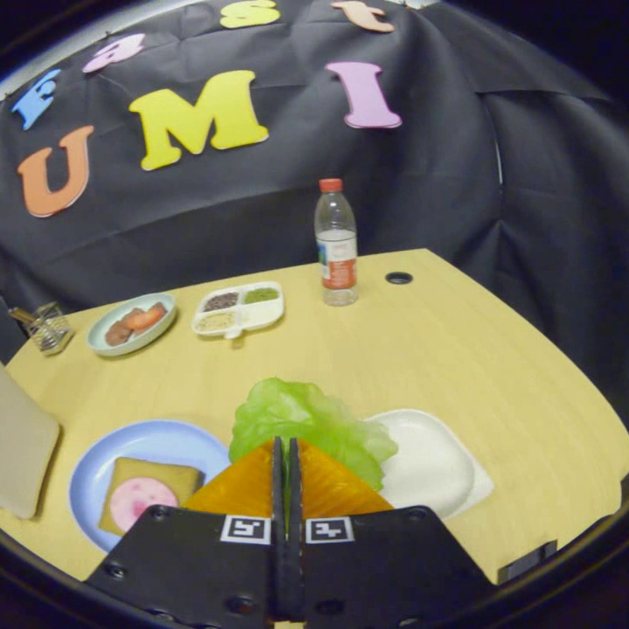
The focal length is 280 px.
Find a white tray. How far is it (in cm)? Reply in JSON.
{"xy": [253, 315], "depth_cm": 46.7}
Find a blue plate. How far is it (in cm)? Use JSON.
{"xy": [172, 442], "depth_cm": 24.8}
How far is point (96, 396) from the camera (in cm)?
34.5
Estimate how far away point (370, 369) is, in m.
0.341
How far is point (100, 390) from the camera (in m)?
0.359
